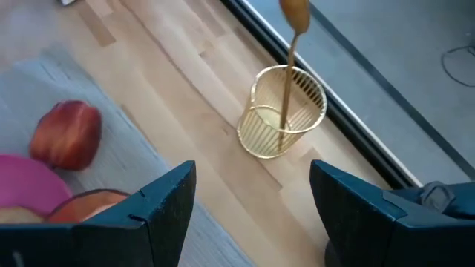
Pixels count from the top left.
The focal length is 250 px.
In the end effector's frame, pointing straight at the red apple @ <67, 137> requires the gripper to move down.
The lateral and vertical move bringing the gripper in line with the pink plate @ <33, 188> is 239 millimeters to the left and 97 millimeters down.
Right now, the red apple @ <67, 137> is 230 millimeters from the gripper tips.
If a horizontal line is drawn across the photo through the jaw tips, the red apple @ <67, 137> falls above it.
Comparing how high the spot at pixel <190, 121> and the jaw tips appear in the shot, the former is higher.
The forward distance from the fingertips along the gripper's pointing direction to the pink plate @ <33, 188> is 137 millimeters.
